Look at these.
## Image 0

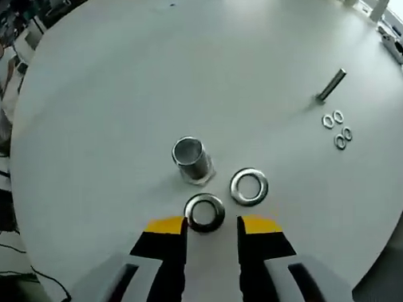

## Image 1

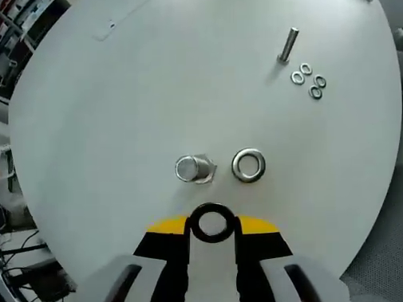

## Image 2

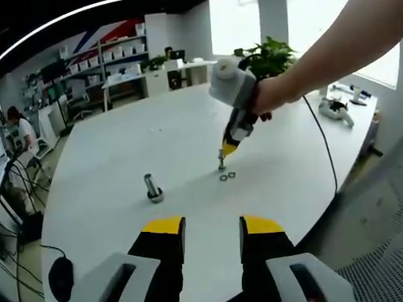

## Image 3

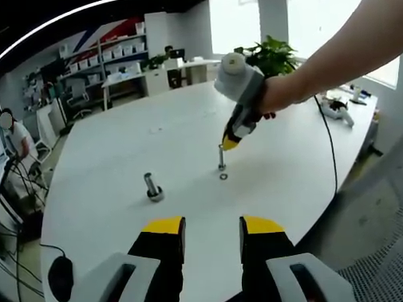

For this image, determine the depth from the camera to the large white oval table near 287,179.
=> 14.3 inches.
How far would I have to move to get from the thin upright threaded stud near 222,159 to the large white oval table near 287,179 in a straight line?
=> 6.6 inches.
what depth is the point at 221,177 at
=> 15.7 inches.
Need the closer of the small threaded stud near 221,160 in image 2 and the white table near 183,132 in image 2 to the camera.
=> The small threaded stud.
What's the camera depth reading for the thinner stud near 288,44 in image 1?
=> 5.5 inches.
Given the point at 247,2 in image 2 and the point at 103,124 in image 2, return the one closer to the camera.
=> The point at 103,124 in image 2.
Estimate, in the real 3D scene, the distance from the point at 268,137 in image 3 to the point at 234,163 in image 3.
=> 7.1 inches.
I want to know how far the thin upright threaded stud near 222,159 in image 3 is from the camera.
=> 16.0 inches.
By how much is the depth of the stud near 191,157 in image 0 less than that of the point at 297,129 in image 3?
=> 18.4 inches.
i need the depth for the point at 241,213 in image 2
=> 12.3 inches.
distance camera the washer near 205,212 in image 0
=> 5.7 inches.
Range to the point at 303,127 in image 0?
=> 6.3 inches.
